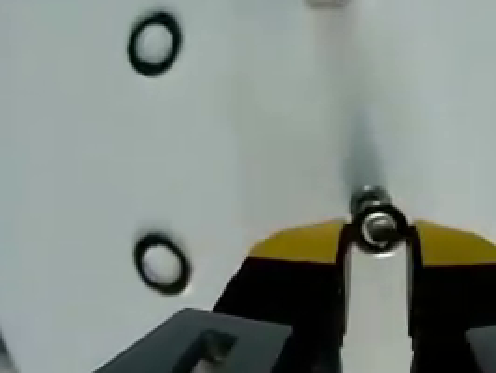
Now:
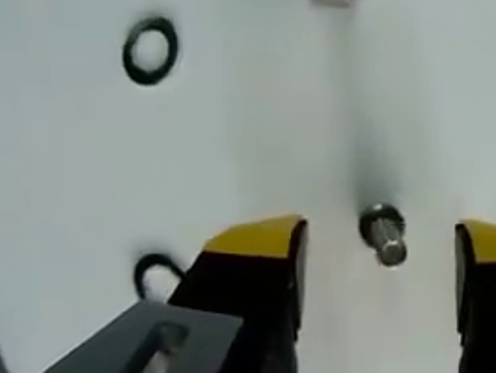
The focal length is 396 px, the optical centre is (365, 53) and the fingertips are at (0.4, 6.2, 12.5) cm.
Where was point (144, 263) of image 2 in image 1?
[144, 244]
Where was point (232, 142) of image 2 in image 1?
[231, 135]
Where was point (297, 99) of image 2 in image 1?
[293, 96]
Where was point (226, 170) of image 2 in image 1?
[225, 161]
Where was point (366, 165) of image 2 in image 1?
[357, 161]
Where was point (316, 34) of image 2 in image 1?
[311, 34]
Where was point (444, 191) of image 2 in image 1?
[428, 187]
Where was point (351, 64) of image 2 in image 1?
[345, 64]
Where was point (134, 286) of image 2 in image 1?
[135, 265]
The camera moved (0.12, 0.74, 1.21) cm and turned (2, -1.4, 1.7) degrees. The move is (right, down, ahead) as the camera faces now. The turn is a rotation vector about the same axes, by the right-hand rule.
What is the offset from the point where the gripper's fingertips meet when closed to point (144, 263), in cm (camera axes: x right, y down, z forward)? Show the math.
Same point in image 1: (144, 244)
Lens distortion: too large to triangulate
Depth ≈ 15.6 cm
Right of the camera ≈ -11.1 cm
Down from the camera ≈ 10.6 cm
Offset = (right, down, depth) - fingertips = (-11.1, 10.6, 15.6) - (0.4, 6.2, 12.5) = (-11.5, 4.4, 3.1) cm
Between the fingers? no
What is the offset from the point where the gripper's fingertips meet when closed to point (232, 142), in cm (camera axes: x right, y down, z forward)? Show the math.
Same point in image 1: (231, 135)
Lens distortion: too large to triangulate
Depth ≈ 17.5 cm
Right of the camera ≈ -6.3 cm
Down from the camera ≈ 4.2 cm
Offset = (right, down, depth) - fingertips = (-6.3, 4.2, 17.5) - (0.4, 6.2, 12.5) = (-6.7, -2.0, 5.0) cm
Between the fingers? no
